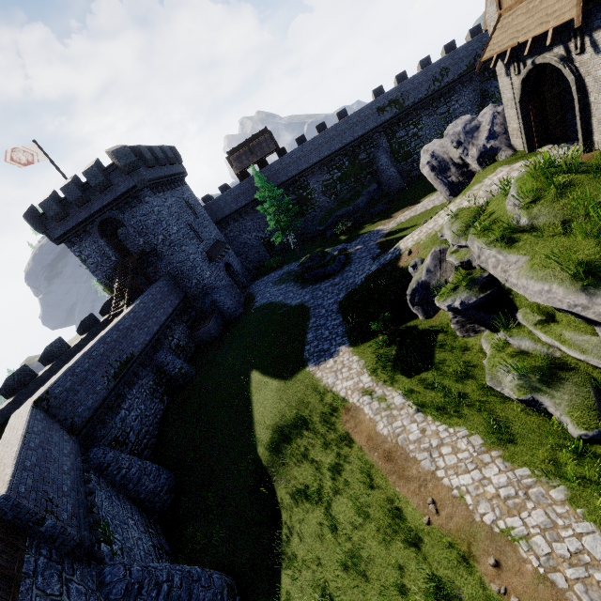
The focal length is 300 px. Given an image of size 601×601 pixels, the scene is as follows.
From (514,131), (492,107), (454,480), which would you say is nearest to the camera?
(454,480)

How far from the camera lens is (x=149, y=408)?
2044 centimetres

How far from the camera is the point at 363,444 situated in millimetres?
12086

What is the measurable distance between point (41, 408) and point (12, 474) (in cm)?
707

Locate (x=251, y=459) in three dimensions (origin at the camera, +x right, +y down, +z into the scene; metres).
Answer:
(-2.48, 8.01, 15.12)

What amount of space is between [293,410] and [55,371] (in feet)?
52.7

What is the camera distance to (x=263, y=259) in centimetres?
4312

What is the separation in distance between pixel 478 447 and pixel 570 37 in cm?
1479

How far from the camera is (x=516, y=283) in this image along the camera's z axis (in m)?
8.84

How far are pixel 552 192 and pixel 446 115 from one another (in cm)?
3395

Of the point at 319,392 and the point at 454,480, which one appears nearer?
the point at 454,480

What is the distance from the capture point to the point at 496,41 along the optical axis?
13.5 metres

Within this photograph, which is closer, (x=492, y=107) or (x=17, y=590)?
(x=17, y=590)

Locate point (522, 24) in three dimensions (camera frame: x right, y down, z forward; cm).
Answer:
(881, -1093, 1192)

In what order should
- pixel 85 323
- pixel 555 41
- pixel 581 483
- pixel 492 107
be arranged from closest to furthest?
pixel 581 483 → pixel 555 41 → pixel 492 107 → pixel 85 323

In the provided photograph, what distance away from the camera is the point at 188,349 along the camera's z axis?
27.0 m

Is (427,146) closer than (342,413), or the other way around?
(342,413)

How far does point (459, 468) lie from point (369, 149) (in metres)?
36.5

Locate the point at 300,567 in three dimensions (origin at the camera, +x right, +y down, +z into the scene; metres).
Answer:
(0.02, 9.59, 10.78)

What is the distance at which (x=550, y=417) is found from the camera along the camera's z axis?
348 inches

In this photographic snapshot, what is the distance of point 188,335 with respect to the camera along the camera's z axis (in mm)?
27922

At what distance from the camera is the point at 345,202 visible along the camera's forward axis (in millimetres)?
35062

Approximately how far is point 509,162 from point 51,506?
2348cm
